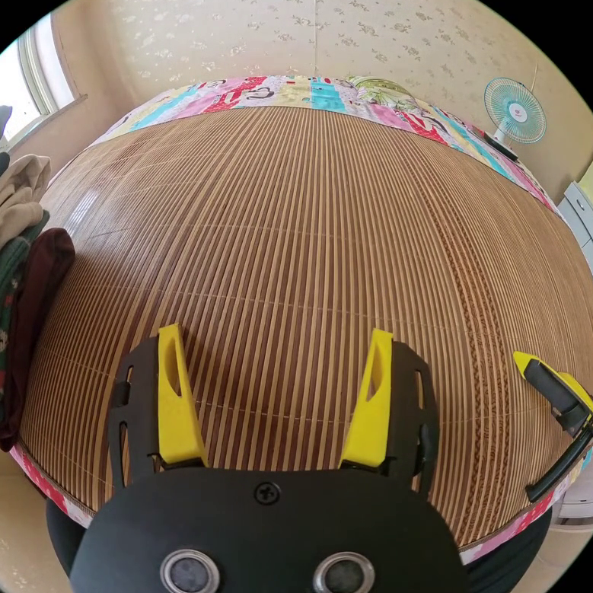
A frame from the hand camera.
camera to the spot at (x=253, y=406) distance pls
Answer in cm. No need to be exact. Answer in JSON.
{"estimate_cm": 14}
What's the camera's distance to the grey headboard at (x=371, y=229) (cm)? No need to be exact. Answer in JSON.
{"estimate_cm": null}
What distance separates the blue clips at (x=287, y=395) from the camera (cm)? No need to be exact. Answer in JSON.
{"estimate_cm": null}
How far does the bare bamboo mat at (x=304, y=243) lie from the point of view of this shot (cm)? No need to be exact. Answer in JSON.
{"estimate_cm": 23}
